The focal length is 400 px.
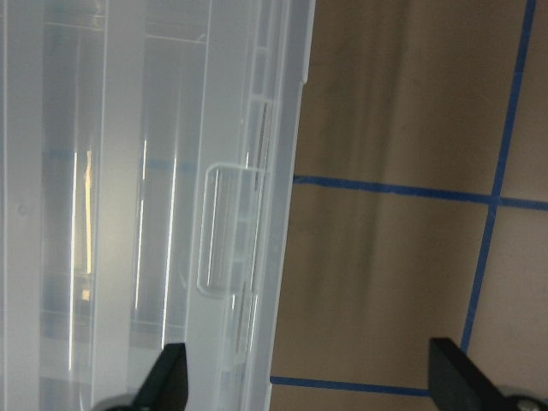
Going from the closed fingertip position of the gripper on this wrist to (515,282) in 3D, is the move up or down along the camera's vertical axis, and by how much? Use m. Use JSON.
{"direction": "down", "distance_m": 0.031}

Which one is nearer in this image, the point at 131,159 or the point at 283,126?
the point at 283,126

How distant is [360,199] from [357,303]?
122 millimetres

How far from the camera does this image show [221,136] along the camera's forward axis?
0.335 meters

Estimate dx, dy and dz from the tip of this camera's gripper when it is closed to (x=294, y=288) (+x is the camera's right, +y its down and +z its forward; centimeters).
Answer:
(0.9, 3.8, 29.8)

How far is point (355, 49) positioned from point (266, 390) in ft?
1.093

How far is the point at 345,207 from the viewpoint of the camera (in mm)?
441

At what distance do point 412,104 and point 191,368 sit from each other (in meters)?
0.340

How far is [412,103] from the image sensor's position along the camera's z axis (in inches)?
16.64

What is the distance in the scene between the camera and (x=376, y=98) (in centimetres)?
42.1

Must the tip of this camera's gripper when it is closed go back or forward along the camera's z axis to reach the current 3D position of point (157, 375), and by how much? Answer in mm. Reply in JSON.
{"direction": "back", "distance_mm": 39}

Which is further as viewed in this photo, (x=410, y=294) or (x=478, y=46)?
(x=410, y=294)

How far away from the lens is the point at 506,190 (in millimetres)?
441

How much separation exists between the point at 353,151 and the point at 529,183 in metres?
0.201

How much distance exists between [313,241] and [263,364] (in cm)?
18.1

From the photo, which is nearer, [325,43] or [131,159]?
[131,159]

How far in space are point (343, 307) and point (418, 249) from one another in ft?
0.354

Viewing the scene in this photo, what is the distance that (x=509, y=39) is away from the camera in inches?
16.26

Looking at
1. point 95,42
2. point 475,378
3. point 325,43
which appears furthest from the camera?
point 325,43

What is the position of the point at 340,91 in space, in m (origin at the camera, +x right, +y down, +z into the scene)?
(0.068, -0.120, 0.419)

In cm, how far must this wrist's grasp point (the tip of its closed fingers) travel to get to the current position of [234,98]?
22.8

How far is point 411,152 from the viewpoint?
432 millimetres

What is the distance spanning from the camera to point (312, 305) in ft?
1.512

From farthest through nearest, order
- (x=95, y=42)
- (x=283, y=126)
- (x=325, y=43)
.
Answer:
(x=325, y=43)
(x=95, y=42)
(x=283, y=126)

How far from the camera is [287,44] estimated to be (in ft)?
0.827

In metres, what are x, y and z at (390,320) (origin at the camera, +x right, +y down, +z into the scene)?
(0.134, 0.135, 0.466)

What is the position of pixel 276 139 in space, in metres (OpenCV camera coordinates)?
(0.001, -0.040, 0.242)
